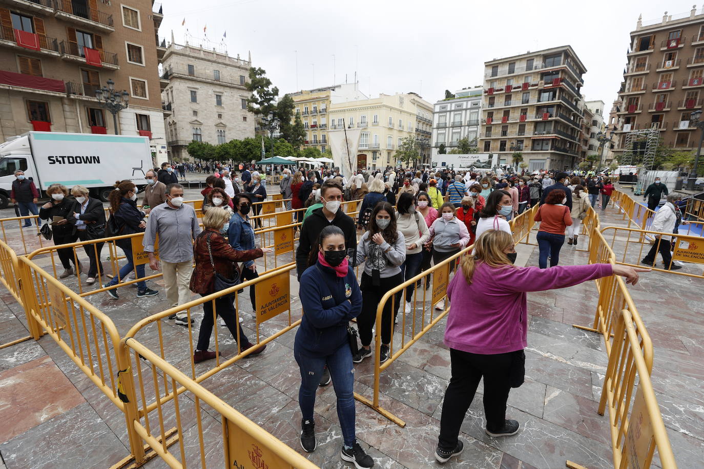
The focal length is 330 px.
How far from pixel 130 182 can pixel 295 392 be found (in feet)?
14.4

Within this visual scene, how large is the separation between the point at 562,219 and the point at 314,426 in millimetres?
5130

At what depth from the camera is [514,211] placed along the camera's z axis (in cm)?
978

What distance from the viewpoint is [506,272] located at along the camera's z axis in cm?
215

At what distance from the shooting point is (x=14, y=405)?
3.08 m

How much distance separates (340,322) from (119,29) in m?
36.6

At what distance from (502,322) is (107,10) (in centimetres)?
3749

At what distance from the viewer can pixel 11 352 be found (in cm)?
391

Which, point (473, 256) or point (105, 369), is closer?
point (473, 256)

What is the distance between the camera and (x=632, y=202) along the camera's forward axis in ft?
40.5

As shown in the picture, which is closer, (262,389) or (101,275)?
(262,389)

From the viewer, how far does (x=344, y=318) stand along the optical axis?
7.80ft

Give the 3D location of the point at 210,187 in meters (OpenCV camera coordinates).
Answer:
(-3.07, -1.03, 7.16)

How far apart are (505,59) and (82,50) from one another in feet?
192

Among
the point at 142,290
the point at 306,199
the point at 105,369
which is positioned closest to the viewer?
the point at 105,369

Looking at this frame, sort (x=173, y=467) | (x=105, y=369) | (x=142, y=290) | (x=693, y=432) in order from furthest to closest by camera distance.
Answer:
(x=142, y=290)
(x=105, y=369)
(x=693, y=432)
(x=173, y=467)

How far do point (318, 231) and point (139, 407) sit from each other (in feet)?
7.88

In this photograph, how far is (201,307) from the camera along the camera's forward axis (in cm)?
512

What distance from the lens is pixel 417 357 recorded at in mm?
3904

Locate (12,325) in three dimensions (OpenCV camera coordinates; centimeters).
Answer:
(-460, 124, 448)

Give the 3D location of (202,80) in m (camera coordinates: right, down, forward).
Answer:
(-22.12, -22.73, 48.81)

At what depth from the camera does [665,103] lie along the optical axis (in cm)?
4622

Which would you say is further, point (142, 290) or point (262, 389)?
point (142, 290)
